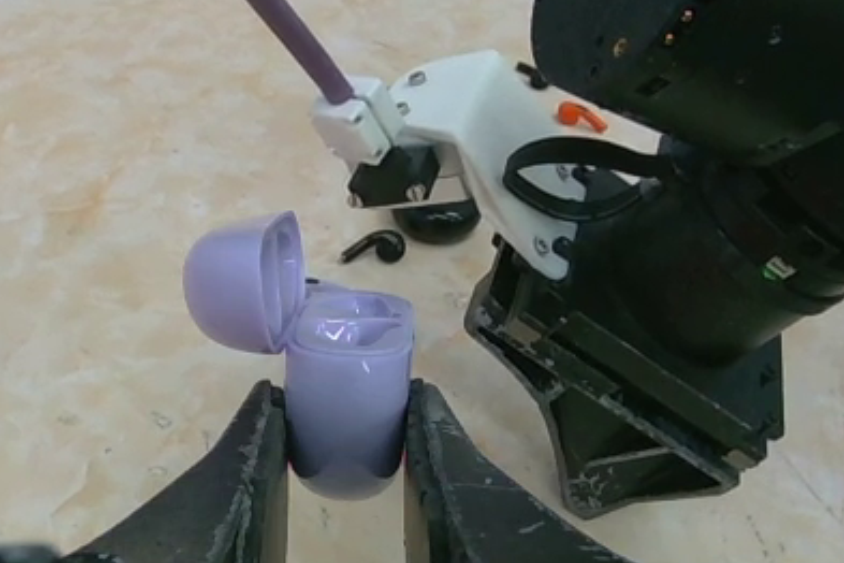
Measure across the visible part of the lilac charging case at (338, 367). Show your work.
Actual span ≈ 4.6 cm
Opposite edges: (242, 224), (400, 459)
Span in the image = √((400 - 242)² + (459 - 224)²) = 283 px
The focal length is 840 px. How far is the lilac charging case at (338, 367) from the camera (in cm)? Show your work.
Distance = focal length · actual span / span in the image = 840 · 4.6 / 283 = 13.7 cm
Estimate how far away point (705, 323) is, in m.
0.231
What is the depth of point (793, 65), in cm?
15.9
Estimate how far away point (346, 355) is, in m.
0.126
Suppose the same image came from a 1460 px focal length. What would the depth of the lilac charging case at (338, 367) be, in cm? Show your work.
Distance = focal length · actual span / span in the image = 1460 · 4.6 / 283 = 23.7 cm
